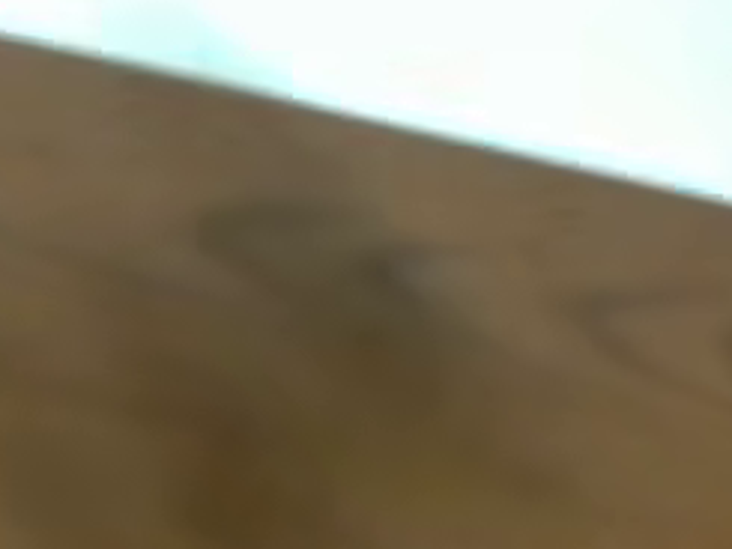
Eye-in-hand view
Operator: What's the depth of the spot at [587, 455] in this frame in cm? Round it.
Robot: approximately 47 centimetres
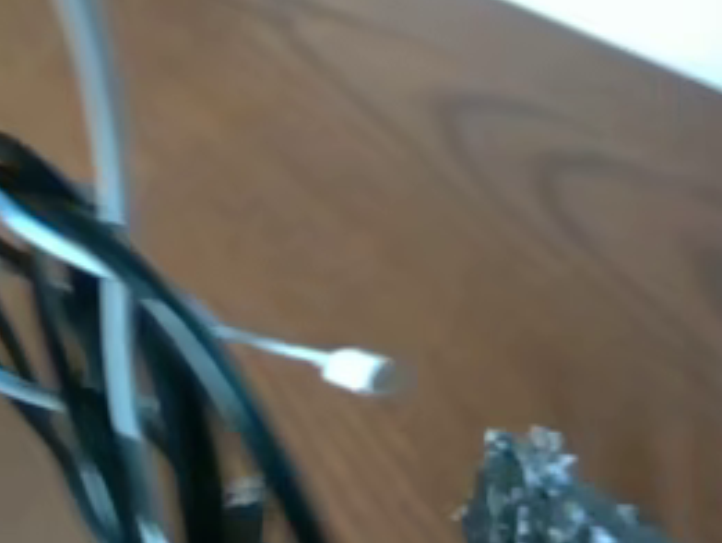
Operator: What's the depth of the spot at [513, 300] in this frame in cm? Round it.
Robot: approximately 53 centimetres
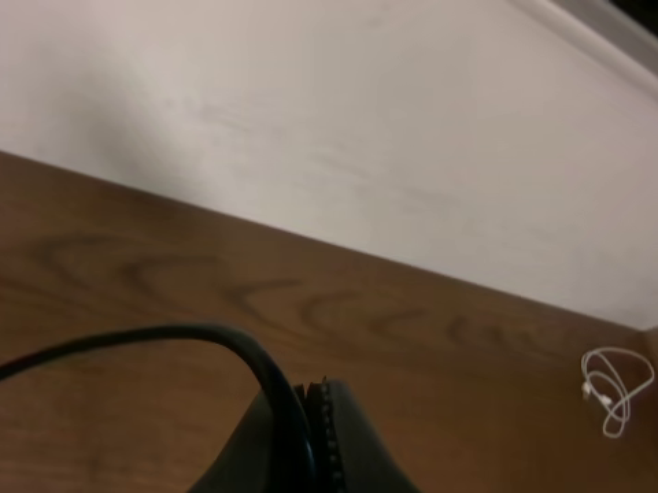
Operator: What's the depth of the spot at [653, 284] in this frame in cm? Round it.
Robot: approximately 76 centimetres
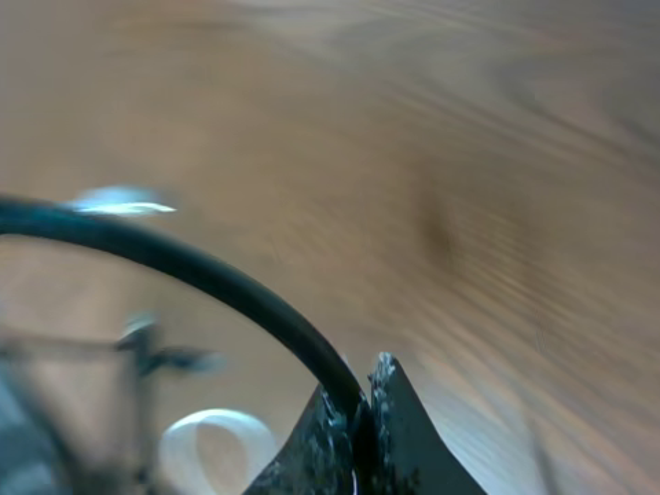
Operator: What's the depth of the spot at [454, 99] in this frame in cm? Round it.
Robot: approximately 40 centimetres
